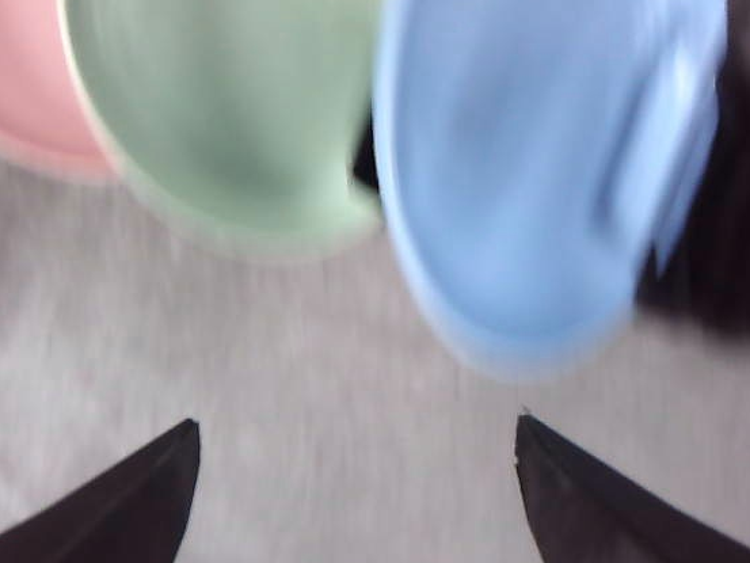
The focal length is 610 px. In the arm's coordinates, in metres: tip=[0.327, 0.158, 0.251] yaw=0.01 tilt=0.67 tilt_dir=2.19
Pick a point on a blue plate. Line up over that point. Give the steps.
Blue plate: at (535, 171)
Spot straight below the gripper: (529, 412)
Error right in the image ≈ 0.019 m
Error up in the image ≈ 0.098 m
Image right, in the arm's axes = (cos(yaw), sin(yaw)) = (cos(0.01), sin(0.01)) = (1.000, 0.010)
Image up, in the arm's axes = (-sin(yaw), cos(yaw)) = (-0.010, 1.000)
Move = error right × image right + error up × image up = 0.019 × (1.000, 0.010) + 0.098 × (-0.010, 1.000) = (0.018, 0.098) m
Target = tip + move = (0.327, 0.158) + (0.018, 0.098) = (0.345, 0.256) m
Length of the move = √(0.018² + 0.098²) = 0.100 m
Already lined up (within 0.02 m)? 0.100 ≥ 0.02, so no
